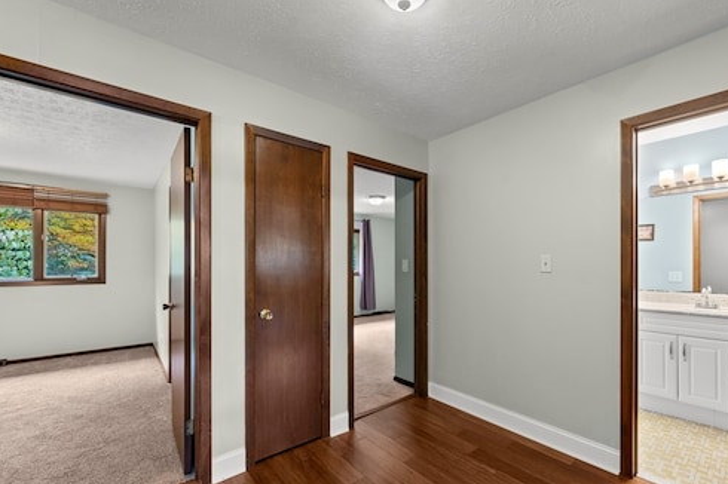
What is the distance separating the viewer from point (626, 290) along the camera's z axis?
1857 mm

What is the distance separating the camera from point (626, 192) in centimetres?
190

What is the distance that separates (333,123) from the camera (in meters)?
2.66

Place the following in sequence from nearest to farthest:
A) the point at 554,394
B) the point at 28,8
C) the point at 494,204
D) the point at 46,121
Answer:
the point at 28,8, the point at 554,394, the point at 494,204, the point at 46,121

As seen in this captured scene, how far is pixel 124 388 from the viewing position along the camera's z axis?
3747mm

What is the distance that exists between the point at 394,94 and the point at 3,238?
5.31 metres

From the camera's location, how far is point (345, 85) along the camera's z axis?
235 centimetres

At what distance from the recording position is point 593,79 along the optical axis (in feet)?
6.90

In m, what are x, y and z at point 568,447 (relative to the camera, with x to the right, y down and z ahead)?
(1.34, 1.35, 2.06)

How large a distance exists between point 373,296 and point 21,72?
730 centimetres

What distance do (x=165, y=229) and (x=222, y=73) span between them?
2.77 meters

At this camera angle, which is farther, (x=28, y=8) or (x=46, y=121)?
(x=46, y=121)

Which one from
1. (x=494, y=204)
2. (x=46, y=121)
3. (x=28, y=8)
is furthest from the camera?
(x=46, y=121)

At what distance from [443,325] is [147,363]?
12.8 feet

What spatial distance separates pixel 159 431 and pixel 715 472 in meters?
3.73

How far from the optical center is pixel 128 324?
18.1ft

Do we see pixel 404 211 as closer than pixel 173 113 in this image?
No

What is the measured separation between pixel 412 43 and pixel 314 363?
2.07m

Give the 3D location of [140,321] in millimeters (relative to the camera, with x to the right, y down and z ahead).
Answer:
(-3298, 1223, 5601)

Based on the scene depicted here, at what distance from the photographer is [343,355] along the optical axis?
260 cm

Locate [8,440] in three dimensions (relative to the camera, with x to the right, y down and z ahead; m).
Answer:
(-2.48, 1.41, 2.68)

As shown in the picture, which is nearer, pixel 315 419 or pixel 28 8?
pixel 28 8

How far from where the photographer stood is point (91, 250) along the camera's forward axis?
5343mm
